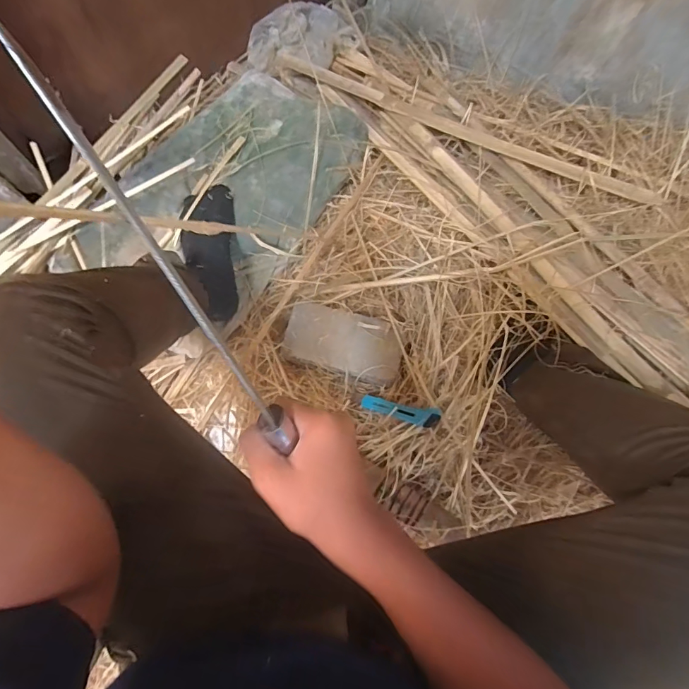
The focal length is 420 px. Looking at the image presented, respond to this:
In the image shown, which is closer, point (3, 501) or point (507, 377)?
point (3, 501)

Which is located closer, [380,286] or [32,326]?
[32,326]

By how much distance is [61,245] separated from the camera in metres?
0.73

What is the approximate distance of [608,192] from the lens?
0.70 meters

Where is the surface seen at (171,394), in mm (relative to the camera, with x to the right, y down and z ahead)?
(-310, 89, 756)

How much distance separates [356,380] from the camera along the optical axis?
0.74 meters

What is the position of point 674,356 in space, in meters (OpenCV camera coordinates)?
(0.446, 0.016, 0.570)

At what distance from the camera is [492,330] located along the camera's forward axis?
2.112 feet

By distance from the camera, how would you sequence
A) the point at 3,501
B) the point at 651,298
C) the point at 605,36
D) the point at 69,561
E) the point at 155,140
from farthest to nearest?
the point at 155,140, the point at 605,36, the point at 651,298, the point at 69,561, the point at 3,501

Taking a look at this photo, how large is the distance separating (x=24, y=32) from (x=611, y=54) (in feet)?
3.17

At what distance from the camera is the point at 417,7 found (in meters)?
0.92

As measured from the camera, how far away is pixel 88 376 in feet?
1.14

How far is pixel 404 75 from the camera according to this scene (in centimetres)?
95.7

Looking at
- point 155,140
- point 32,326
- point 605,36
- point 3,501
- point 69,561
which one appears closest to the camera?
point 3,501

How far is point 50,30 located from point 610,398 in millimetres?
1030

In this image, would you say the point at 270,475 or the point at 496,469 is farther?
the point at 496,469

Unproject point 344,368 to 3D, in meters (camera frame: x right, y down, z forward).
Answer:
(-0.001, 0.042, 0.734)

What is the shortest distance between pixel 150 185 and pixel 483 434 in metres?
0.72

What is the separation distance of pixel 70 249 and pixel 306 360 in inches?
17.59

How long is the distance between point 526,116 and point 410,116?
223 mm

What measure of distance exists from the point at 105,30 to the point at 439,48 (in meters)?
0.67

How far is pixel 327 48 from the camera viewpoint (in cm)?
96.3

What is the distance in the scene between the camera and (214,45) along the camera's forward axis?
3.060 ft
